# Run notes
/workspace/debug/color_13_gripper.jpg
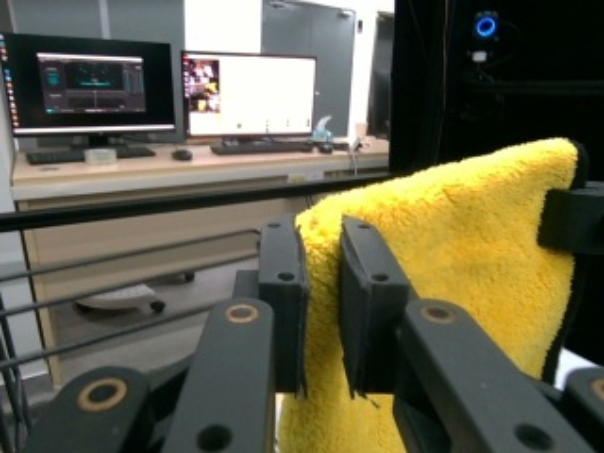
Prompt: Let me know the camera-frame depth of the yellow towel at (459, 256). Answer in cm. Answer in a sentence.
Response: It's roughly 15 cm from the lens.

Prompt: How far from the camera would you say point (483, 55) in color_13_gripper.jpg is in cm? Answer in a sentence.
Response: Its depth is about 146 cm.

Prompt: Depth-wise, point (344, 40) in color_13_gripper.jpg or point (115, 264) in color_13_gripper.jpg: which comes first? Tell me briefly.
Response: Should be point (115, 264) in color_13_gripper.jpg.

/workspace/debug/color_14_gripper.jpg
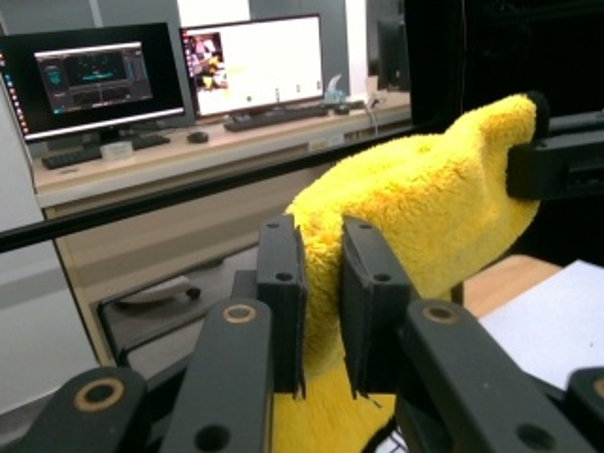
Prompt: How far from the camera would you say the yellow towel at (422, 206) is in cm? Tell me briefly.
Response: Looks like 12 cm.

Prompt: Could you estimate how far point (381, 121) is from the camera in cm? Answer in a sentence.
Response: I'd estimate 175 cm.

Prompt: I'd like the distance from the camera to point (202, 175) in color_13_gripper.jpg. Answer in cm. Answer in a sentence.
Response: It's roughly 143 cm from the lens.

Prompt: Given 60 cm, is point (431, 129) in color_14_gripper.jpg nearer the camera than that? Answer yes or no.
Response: no

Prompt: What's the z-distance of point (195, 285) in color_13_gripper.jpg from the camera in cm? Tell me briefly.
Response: Depth: 208 cm.

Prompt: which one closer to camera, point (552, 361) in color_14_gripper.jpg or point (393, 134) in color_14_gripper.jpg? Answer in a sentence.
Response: Point (552, 361) in color_14_gripper.jpg is nearer the lens.

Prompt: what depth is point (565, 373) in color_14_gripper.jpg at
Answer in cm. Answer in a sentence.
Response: Point (565, 373) in color_14_gripper.jpg sits about 50 cm away.

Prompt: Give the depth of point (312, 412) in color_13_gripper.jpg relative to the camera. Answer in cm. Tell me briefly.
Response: 9 cm from the camera.

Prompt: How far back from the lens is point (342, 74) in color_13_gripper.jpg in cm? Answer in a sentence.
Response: The camera is 561 cm from point (342, 74) in color_13_gripper.jpg.

